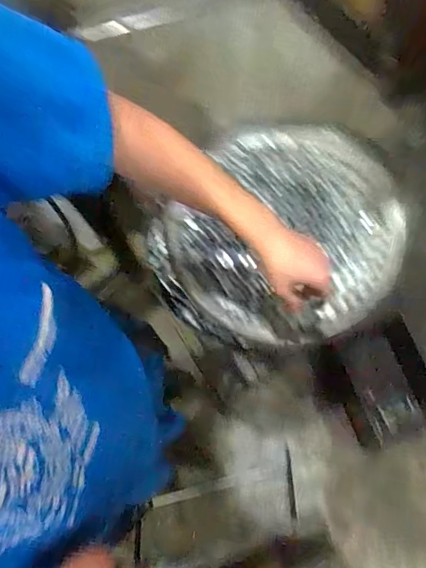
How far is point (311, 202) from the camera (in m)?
0.62
